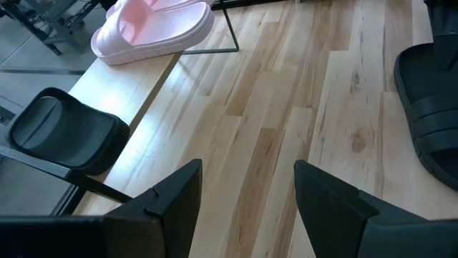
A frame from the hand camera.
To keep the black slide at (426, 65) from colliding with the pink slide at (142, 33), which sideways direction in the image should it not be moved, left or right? Left.
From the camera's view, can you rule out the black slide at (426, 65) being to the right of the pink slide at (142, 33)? No.
